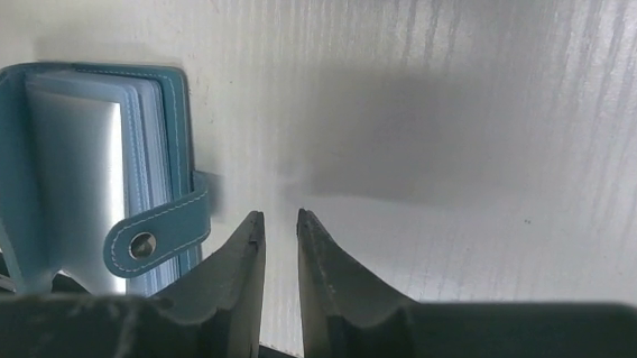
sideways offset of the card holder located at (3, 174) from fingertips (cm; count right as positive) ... -10.9
